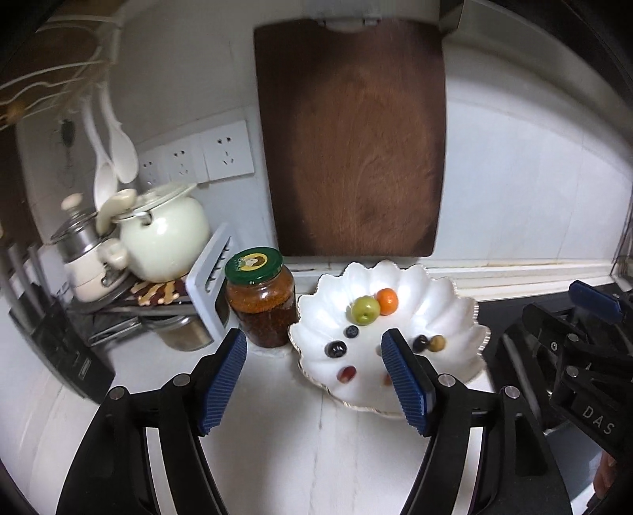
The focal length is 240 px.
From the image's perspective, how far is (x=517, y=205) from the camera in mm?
333

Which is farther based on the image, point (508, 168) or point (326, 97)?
point (508, 168)

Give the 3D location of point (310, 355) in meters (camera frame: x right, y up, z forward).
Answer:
(-0.004, -0.116, 0.315)

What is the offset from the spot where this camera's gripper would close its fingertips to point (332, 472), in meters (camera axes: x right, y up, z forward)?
(0.023, -0.203, 0.080)

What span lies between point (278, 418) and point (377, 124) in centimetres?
41.8

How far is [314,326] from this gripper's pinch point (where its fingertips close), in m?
0.239

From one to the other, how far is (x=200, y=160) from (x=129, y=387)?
1.393 feet

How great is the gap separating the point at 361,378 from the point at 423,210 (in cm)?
26.6

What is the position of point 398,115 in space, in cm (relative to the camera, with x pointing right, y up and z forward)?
(11.7, 21.0, 26.9)

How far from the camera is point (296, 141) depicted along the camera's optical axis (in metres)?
0.309

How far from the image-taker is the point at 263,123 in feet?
0.970

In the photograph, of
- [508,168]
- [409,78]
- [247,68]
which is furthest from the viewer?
[508,168]

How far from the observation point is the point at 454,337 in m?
0.323

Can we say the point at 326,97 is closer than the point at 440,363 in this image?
Yes

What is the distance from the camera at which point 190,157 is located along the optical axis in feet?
1.148

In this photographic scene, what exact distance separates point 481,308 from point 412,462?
310mm

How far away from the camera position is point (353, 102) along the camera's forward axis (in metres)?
0.267

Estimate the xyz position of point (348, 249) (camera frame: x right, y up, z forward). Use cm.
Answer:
(5.8, 3.2, 39.9)

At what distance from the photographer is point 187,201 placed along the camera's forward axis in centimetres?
32.0

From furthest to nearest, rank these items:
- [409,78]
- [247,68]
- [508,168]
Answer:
[508,168] > [247,68] > [409,78]

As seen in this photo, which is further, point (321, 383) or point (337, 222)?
point (337, 222)

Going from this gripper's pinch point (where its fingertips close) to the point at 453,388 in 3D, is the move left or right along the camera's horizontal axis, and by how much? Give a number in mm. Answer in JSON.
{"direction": "right", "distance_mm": 49}

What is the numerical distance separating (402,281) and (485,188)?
233 millimetres

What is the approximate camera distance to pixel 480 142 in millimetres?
287

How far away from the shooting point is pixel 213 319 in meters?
0.300

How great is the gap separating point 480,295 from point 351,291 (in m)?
0.278

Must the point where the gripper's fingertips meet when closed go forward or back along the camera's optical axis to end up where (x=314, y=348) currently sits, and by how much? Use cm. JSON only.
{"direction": "forward", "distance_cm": 20.5}
